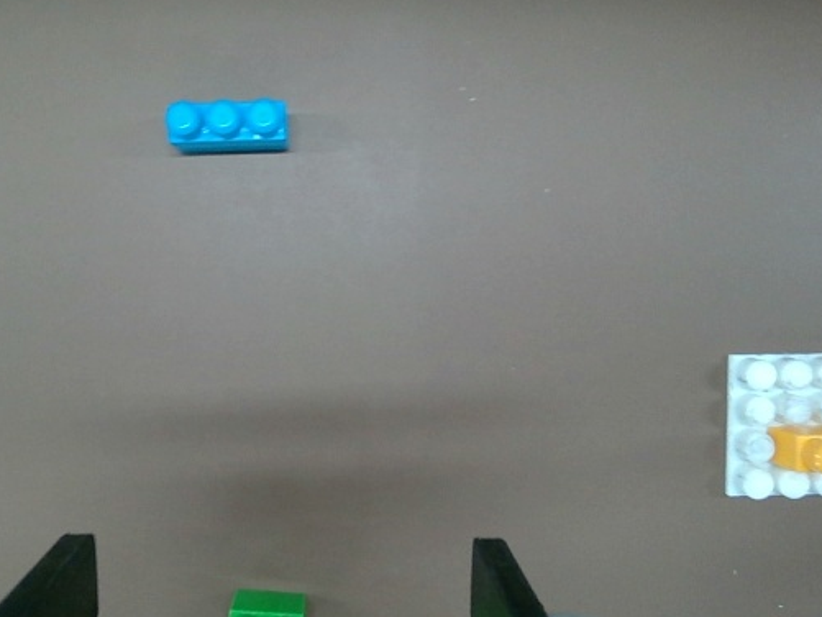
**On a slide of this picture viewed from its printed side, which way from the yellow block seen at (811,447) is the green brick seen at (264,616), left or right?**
left

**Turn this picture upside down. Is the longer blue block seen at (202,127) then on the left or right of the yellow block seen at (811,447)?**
right

